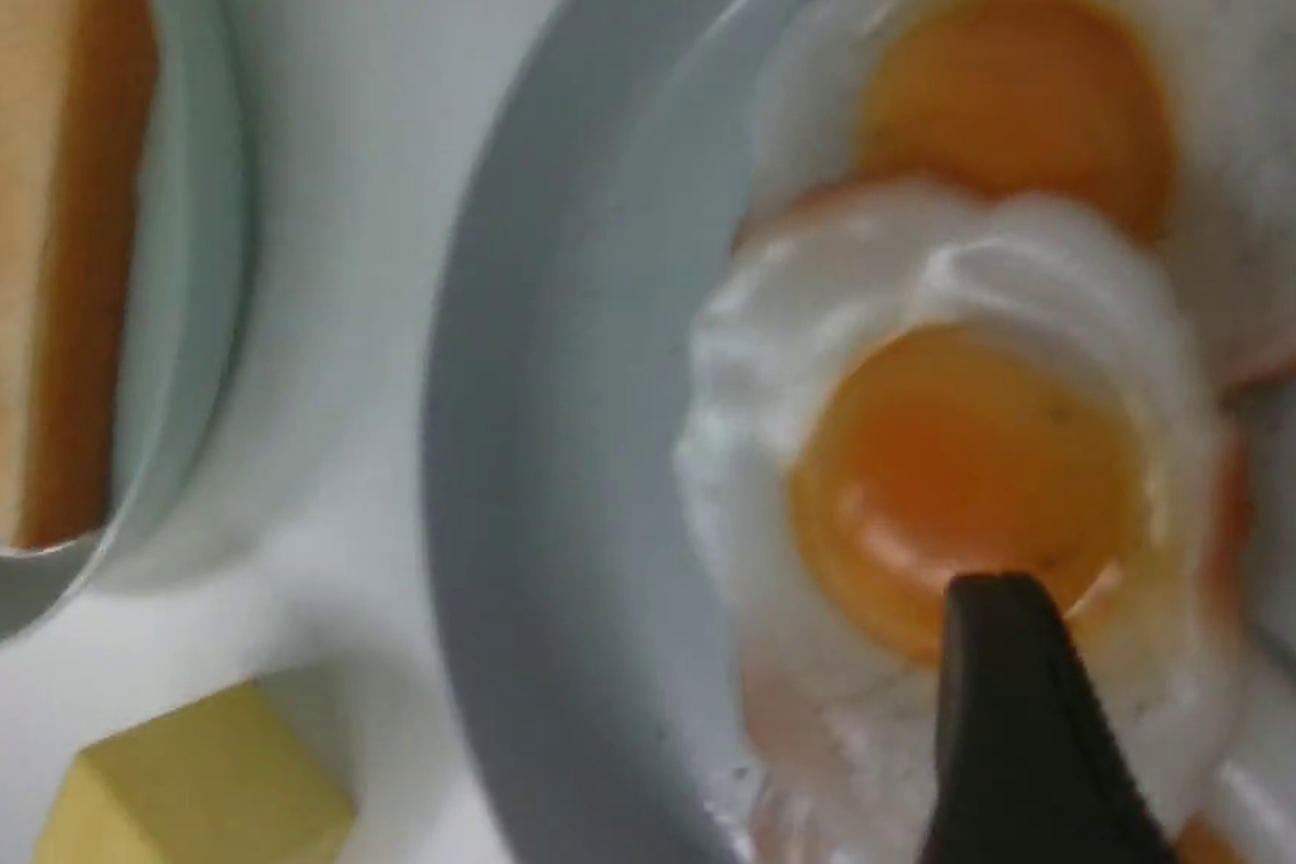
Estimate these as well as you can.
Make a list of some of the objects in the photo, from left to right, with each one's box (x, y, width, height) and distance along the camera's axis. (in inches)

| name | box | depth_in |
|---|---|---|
| yellow block | [34, 682, 318, 182] | 9.2 |
| fried egg | [676, 178, 570, 686] | 6.1 |

